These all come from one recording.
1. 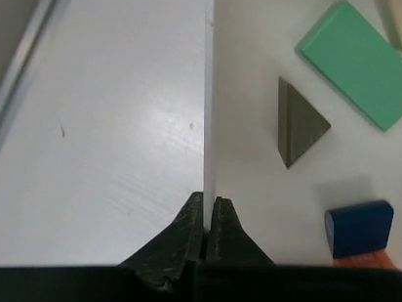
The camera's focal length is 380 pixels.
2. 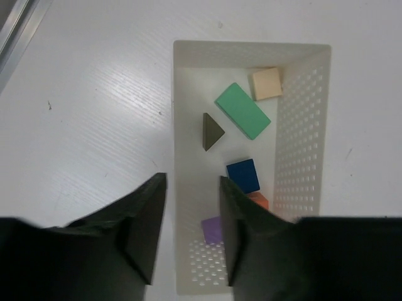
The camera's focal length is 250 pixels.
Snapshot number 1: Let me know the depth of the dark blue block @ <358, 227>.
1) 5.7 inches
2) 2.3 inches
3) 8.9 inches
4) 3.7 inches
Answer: 3)
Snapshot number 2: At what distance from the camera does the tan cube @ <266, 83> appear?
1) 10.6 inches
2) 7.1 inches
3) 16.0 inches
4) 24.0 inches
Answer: 1)
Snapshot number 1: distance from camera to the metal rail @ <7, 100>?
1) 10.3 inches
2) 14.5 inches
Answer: 2)
